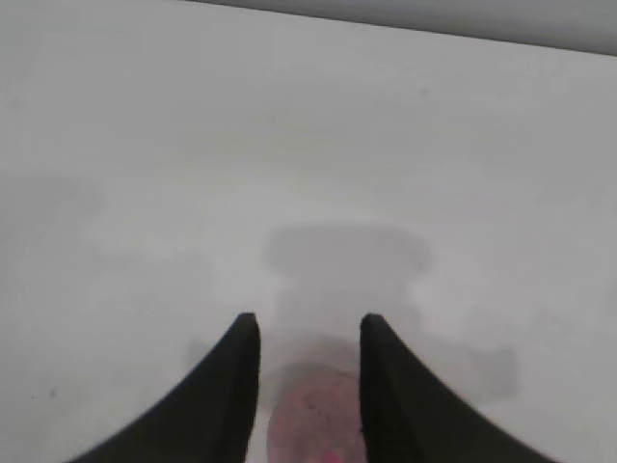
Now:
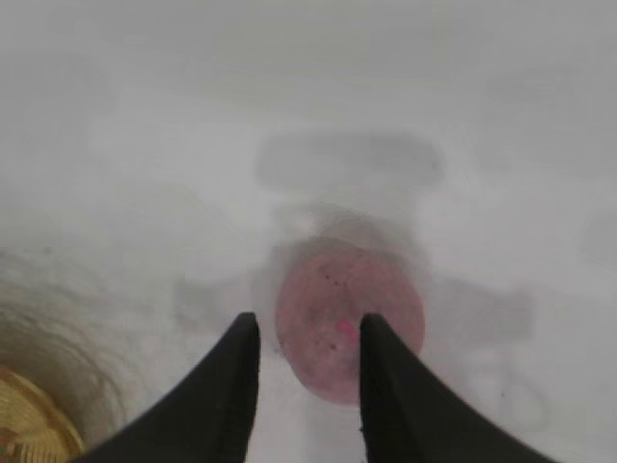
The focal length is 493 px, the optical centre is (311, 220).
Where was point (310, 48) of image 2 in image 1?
[285, 196]
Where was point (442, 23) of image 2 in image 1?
[393, 170]
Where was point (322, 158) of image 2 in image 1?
[301, 290]
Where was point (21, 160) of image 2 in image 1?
[30, 311]
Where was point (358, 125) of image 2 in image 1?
[330, 259]
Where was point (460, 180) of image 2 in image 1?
[425, 302]
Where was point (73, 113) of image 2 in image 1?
[78, 265]
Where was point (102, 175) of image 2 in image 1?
[103, 319]
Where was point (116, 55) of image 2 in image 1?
[117, 212]
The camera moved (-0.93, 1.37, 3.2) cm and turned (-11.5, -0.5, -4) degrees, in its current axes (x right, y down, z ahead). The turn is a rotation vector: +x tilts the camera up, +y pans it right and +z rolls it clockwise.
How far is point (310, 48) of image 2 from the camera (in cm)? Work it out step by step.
Same point in image 1: (285, 196)
Lens distortion: small
With the camera's turn undone = (285, 196) rotated by (11.5, 0.5, 4) degrees = (294, 93)
Parallax in y = 93 - 48 = 45 px
Pixels from centre = 93 - 220 = -127 px
Depth = (focal length · move down - pixels from centre · move ahead) / parallax = (493 · 1.37 - (-127) · 3.2) / 45 = (675.41 - (-406.4)) / 45 = 1081.81 / 45 = 24.0 cm
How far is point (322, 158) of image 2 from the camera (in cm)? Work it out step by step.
Same point in image 1: (301, 290)
Lens distortion: small
With the camera's turn undone = (301, 290) rotated by (11.5, 0.5, 4) degrees = (304, 190)
Parallax in y = 190 - 158 = 32 px
Pixels from centre = 190 - 220 = -30 px
Depth = (focal length · move down - pixels from centre · move ahead) / parallax = (493 · 1.37 - (-30) · 3.2) / 32 = (675.41 - (-96)) / 32 = 771.41 / 32 = 24.1 cm
